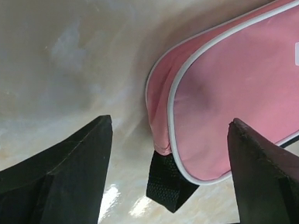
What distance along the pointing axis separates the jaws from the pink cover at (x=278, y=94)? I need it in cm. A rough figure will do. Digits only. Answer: 3
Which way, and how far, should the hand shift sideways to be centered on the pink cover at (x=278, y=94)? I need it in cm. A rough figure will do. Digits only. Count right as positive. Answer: +7
